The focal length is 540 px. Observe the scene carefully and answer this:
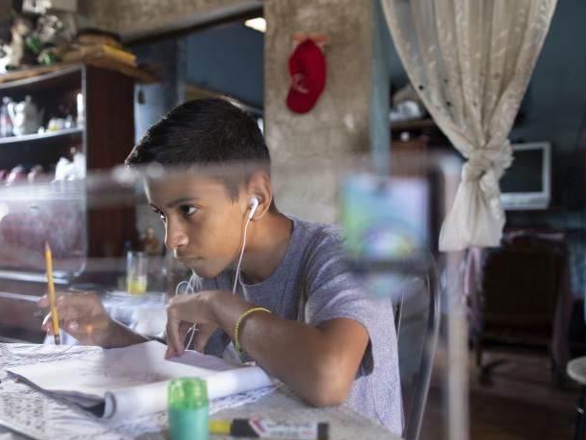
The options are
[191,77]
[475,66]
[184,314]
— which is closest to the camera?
[184,314]

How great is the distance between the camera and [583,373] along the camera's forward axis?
75.6 inches

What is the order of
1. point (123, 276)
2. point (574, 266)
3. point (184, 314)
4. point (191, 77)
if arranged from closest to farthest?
point (184, 314) < point (123, 276) < point (191, 77) < point (574, 266)

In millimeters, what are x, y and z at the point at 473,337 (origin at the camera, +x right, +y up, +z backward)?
(1181, -782, -3694)

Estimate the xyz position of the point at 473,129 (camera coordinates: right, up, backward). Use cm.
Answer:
(75, 37, -238)

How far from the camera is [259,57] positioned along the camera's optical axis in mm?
4030

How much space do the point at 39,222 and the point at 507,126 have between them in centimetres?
247

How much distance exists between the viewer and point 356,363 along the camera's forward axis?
28.1 inches

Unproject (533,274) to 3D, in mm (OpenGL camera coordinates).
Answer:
(1447, -336, -3444)

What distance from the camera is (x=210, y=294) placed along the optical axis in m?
0.79

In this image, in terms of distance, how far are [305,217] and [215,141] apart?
1716 millimetres

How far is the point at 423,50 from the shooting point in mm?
2513

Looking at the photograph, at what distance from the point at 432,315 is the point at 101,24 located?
3327mm

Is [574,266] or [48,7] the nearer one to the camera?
[48,7]

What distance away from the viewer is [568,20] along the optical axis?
5.01m

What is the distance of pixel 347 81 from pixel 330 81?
0.26 ft

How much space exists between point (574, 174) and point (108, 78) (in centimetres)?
426

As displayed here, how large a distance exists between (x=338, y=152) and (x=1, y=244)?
2031mm

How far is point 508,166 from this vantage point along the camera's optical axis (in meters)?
2.41

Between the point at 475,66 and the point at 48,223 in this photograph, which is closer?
the point at 475,66

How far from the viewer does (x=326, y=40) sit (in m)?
2.63

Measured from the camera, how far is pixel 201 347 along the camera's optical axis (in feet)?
2.78

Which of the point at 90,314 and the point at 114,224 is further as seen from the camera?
the point at 114,224
